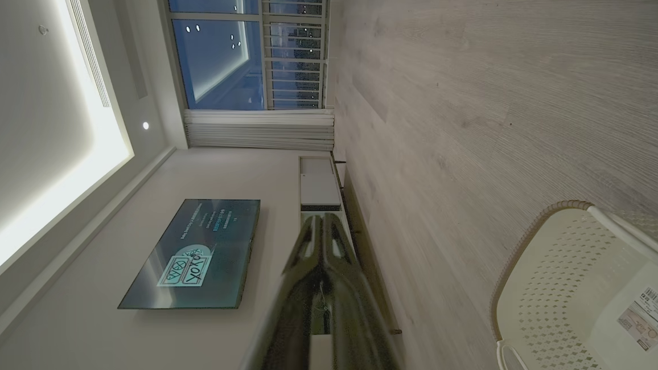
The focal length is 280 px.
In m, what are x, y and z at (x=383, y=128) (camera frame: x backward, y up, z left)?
(-1.737, 0.340, -0.335)

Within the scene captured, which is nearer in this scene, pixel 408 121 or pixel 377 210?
pixel 408 121

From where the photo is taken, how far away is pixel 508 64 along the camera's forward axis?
27.19 inches

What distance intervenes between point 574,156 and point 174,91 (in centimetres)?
421.7

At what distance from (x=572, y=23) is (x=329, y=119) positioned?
11.502 ft

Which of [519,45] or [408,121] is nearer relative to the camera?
[519,45]

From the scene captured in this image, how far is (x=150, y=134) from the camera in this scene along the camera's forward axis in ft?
11.878

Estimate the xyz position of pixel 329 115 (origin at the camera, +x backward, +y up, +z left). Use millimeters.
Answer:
(-3970, 974, -14)

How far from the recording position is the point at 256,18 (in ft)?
12.180

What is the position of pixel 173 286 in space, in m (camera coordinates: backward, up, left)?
(-1.728, -0.624, 0.953)

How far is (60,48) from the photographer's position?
262.0 centimetres

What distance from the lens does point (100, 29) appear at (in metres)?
2.990

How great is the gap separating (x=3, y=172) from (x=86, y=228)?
2.315 feet

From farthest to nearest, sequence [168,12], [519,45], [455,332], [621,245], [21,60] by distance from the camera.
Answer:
[168,12] > [21,60] > [455,332] > [519,45] > [621,245]

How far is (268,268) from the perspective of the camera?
2013 mm

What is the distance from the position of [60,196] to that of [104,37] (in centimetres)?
188.7

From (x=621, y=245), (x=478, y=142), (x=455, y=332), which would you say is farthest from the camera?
(x=455, y=332)

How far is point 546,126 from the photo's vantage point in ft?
1.938

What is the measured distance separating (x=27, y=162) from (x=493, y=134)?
3.229 metres

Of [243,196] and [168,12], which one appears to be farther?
[168,12]

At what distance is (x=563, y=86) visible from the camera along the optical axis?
546mm

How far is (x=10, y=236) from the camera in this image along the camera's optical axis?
195.0 cm

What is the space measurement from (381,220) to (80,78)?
3330 mm
